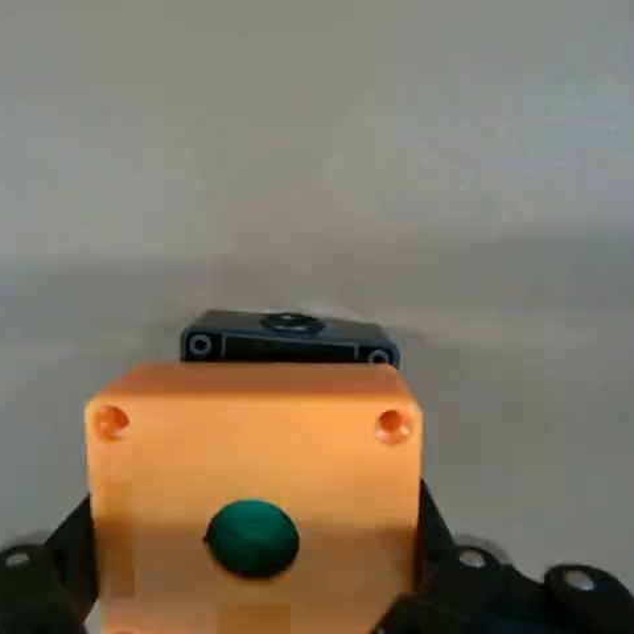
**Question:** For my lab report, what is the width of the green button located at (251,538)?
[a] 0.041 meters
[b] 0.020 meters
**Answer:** [b] 0.020 meters

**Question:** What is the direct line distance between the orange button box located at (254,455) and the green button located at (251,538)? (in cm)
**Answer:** 2.0 centimeters.

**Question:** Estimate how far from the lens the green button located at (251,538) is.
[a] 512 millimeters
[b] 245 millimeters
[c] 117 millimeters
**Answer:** [c] 117 millimeters

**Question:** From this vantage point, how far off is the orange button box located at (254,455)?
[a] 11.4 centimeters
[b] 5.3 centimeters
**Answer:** [a] 11.4 centimeters

